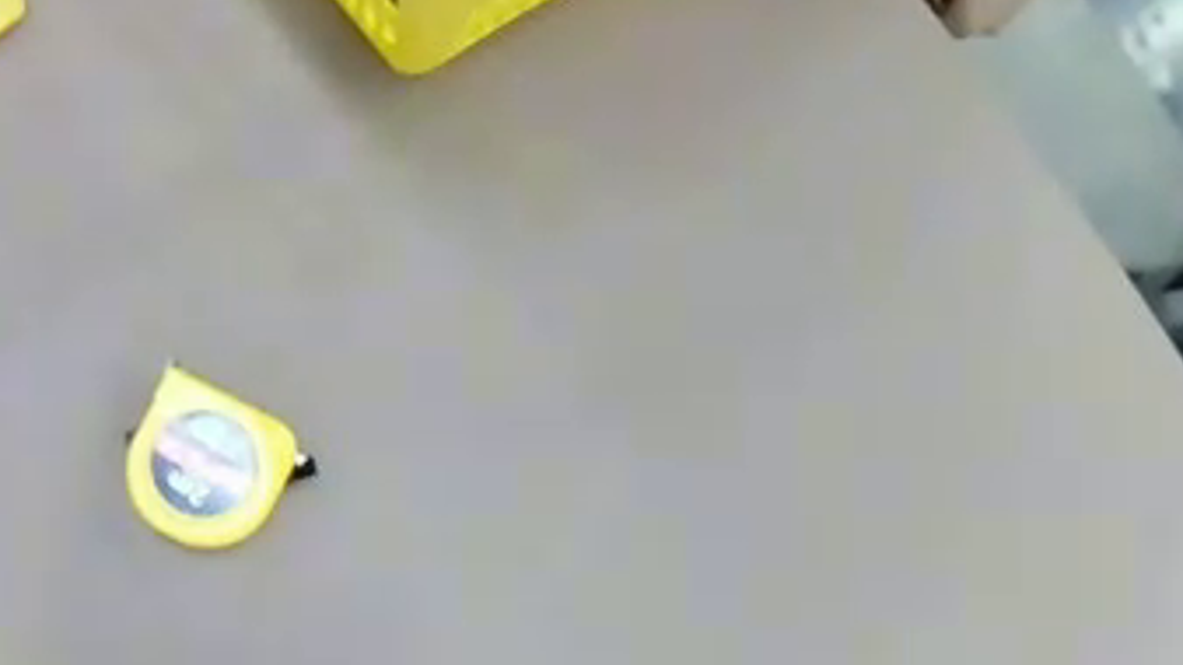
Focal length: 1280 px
[request] Should the tape measure be moved right or left so that it lands in the horizontal middle of the photo?
[reply] Right
[request] I'm curious, is the tape measure narrower than 10 centimeters? Reply YES or NO.
[reply] YES
